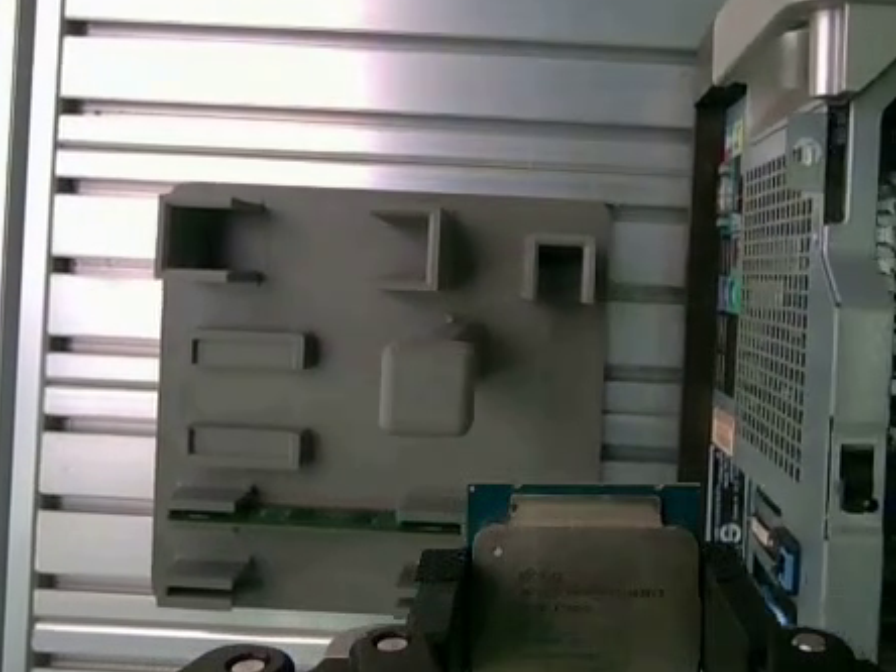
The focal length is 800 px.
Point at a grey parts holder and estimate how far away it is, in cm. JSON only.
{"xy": [374, 307], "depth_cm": 39.3}
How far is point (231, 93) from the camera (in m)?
0.40
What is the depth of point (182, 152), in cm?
40.1
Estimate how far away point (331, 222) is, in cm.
39.4
